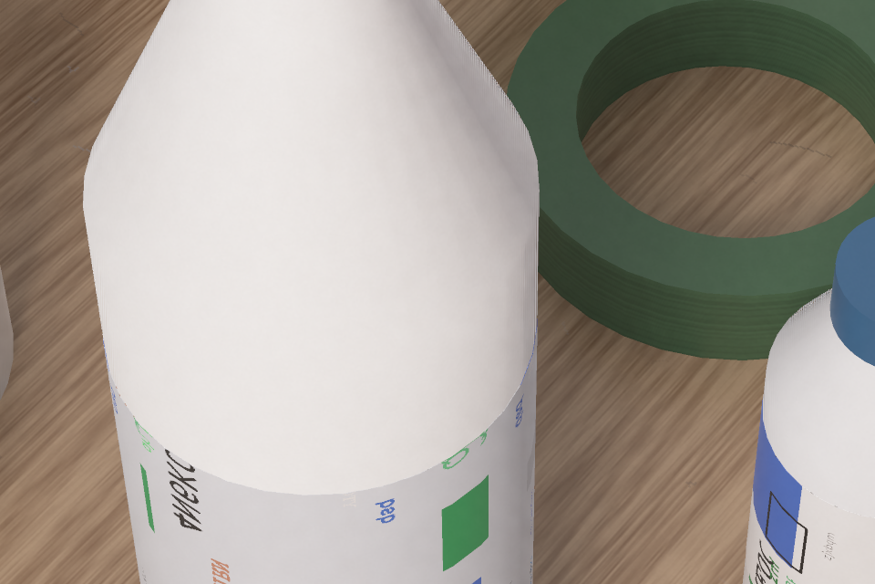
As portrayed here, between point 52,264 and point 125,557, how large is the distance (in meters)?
0.09

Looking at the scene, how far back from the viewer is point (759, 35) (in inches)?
31.01

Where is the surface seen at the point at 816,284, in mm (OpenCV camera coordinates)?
(86, -2, 723)

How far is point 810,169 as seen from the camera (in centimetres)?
77.6

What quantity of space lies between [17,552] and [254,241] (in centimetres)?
23.1

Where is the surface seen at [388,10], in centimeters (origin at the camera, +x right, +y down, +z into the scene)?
(-0.7, -4.3, 48.6)

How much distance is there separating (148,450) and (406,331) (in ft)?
0.21

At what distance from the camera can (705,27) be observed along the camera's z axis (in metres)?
0.79

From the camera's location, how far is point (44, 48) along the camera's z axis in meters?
0.81

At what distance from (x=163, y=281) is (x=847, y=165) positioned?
0.31 m

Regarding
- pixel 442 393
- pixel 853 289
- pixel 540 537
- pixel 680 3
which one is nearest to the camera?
pixel 442 393

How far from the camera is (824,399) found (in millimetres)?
621

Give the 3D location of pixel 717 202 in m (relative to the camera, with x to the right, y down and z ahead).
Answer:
(0.068, -0.022, 0.770)

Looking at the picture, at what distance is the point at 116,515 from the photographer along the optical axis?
0.71 meters

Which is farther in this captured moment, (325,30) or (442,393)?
(442,393)

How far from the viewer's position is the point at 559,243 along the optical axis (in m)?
0.74

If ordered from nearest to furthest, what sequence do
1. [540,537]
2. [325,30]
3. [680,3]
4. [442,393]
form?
[325,30] < [442,393] < [540,537] < [680,3]

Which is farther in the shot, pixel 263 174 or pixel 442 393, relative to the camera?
pixel 442 393

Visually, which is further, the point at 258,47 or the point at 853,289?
the point at 853,289

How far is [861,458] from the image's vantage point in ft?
2.03

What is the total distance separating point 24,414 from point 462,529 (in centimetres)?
20.1

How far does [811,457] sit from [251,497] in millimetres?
137

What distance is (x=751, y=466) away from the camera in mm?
721
